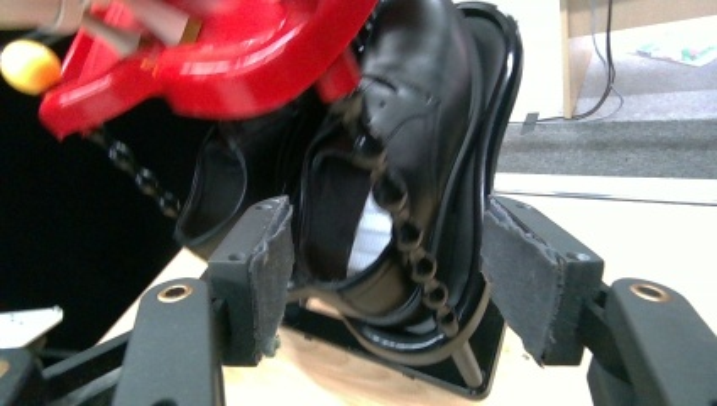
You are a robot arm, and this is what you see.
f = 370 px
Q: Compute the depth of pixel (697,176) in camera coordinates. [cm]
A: 113.4 centimeters
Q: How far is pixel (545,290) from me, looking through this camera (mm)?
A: 73 millimeters
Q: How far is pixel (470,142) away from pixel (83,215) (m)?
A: 1.005 meters
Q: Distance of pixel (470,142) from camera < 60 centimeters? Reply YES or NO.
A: YES
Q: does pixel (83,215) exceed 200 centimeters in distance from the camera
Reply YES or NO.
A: NO
